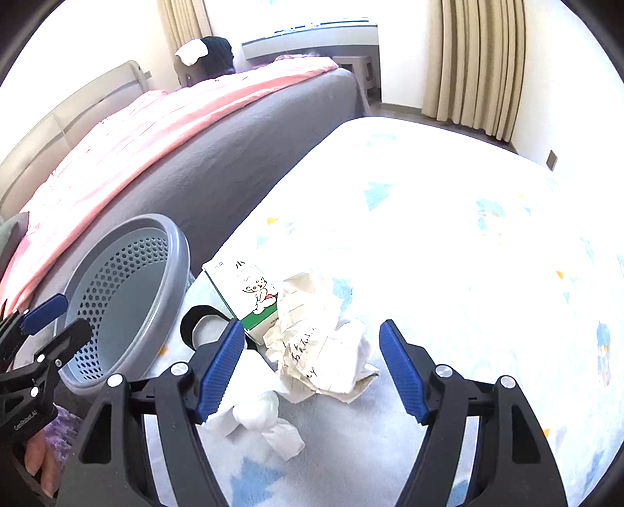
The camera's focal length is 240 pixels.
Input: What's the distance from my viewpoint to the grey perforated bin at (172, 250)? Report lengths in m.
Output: 0.221 metres
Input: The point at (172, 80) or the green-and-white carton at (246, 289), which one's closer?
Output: The green-and-white carton at (246, 289)
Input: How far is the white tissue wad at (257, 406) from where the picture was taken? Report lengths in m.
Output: 0.118 metres
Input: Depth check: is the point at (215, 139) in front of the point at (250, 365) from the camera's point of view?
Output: No
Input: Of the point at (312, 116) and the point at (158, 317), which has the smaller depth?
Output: The point at (158, 317)
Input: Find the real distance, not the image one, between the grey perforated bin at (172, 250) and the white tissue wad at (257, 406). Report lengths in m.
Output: 0.182 metres
